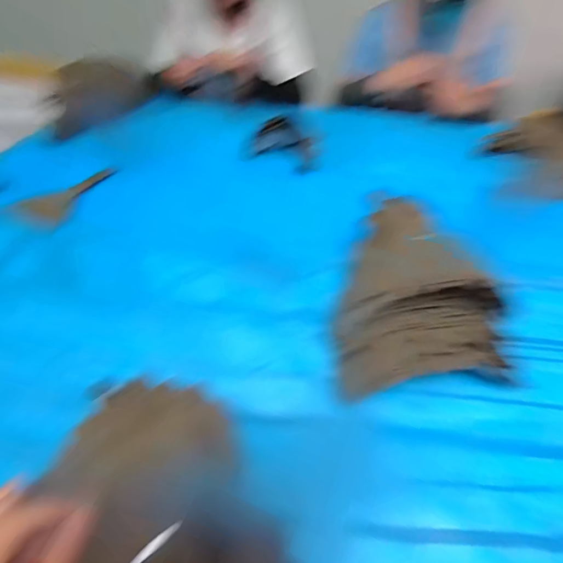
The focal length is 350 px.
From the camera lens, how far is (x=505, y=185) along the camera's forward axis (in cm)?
75.3

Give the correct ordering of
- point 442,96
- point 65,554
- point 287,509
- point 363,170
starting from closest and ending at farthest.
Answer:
1. point 65,554
2. point 287,509
3. point 363,170
4. point 442,96

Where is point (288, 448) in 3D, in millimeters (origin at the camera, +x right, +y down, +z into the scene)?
(7, 159, 333)

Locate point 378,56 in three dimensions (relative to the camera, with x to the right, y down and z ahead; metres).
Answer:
(0.304, -0.703, 1.090)

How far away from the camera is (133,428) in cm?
26.6

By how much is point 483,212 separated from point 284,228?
43.3cm

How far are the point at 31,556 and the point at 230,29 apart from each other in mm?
1218

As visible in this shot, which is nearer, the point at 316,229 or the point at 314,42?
the point at 316,229

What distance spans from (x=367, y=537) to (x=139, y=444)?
0.207 meters

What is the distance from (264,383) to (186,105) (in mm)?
825

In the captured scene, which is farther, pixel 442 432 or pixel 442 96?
pixel 442 96

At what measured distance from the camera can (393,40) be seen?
41.86 inches

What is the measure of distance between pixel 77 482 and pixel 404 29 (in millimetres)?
1304

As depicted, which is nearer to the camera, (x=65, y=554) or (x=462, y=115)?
(x=65, y=554)

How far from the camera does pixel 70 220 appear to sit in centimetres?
58.3

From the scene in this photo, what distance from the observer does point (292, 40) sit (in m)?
0.989

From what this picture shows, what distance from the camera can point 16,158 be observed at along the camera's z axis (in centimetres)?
69.9

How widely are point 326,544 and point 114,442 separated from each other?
0.192m

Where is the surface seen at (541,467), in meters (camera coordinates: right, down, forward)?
(0.261, 0.187, 0.350)

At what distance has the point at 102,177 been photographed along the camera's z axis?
0.684 metres

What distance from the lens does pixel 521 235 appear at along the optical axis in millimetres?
710

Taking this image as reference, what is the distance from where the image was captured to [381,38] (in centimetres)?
106.0

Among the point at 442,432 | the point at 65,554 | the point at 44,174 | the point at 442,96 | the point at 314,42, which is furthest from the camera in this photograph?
the point at 314,42
